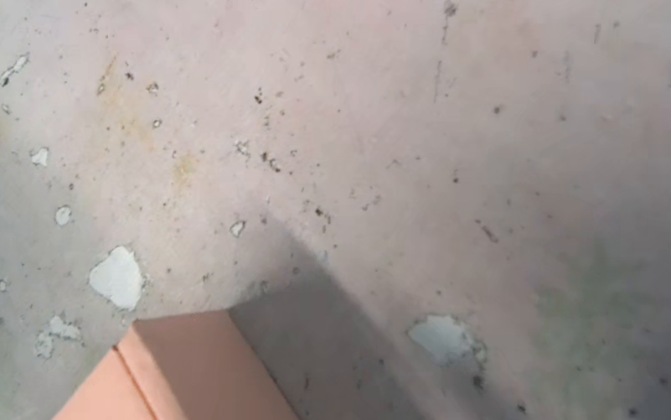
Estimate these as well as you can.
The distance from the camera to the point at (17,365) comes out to 194 mm.
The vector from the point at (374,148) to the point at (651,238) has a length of 63 mm.
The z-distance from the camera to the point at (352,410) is 148 mm.
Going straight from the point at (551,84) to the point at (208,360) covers 100 mm.
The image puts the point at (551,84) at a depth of 133 mm.
